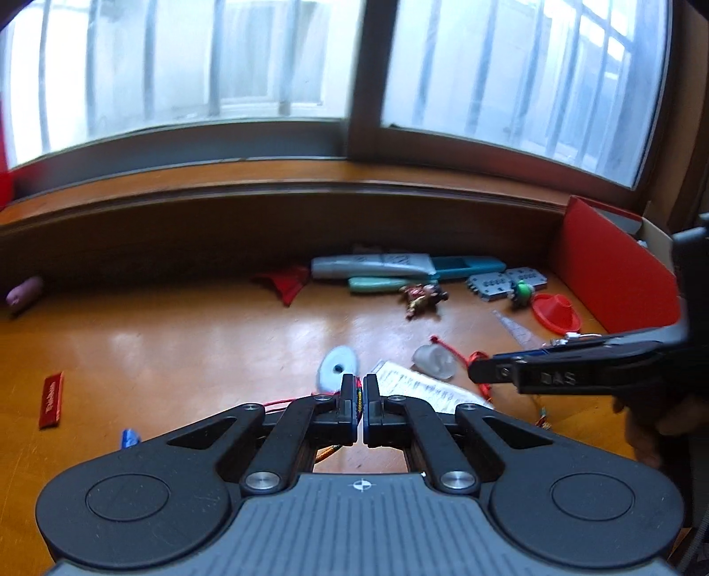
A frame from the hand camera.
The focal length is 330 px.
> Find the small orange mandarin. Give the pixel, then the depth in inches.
I can't see the small orange mandarin here.
